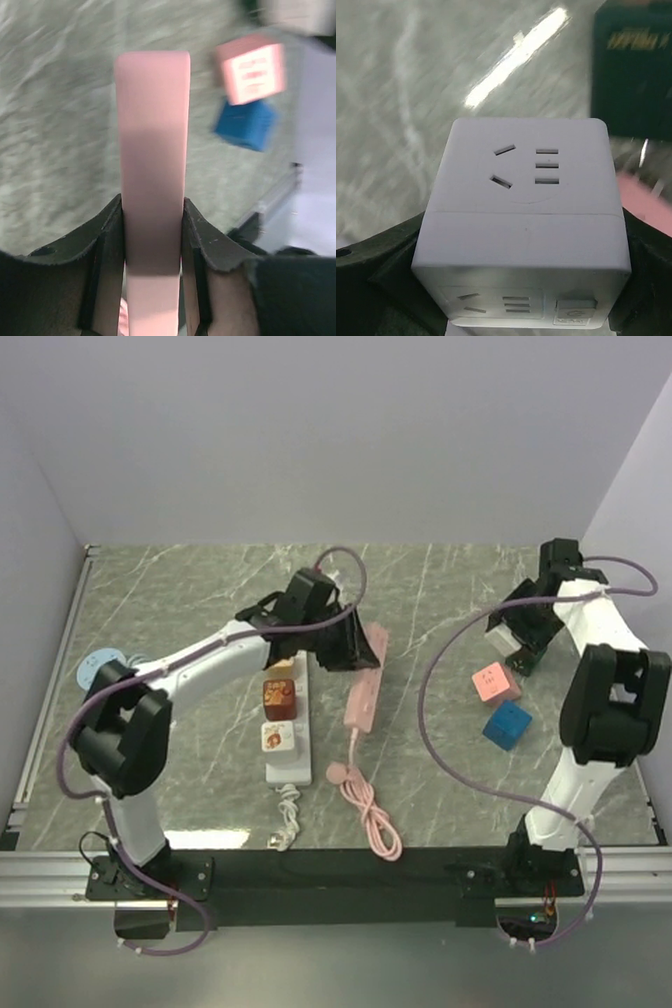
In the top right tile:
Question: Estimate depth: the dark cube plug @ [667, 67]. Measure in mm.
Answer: 122

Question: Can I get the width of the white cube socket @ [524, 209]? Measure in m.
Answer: 0.059

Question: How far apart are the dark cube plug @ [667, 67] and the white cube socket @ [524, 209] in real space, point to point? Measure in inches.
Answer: 3.2

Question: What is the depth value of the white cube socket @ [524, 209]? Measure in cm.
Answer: 9.2

